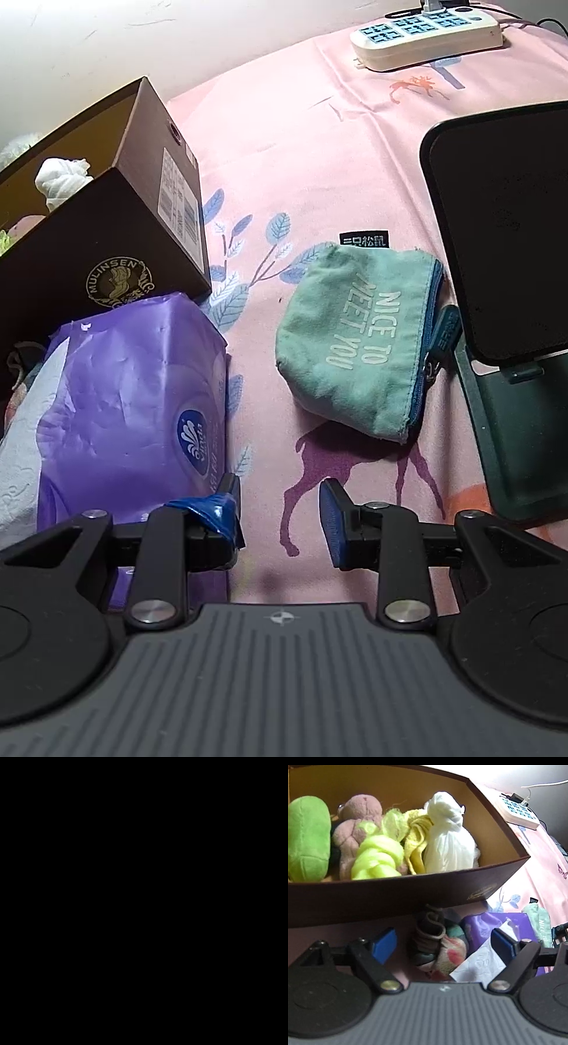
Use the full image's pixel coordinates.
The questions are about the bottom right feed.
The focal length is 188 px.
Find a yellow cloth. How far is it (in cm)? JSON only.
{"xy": [414, 838], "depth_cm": 23.5}
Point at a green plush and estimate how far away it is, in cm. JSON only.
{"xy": [304, 838], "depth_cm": 15.8}
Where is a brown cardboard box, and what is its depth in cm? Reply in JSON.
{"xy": [364, 899], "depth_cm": 14.0}
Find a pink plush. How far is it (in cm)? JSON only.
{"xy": [357, 818], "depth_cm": 22.8}
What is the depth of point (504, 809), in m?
0.495
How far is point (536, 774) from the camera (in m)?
0.608
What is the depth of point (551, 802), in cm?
77.8
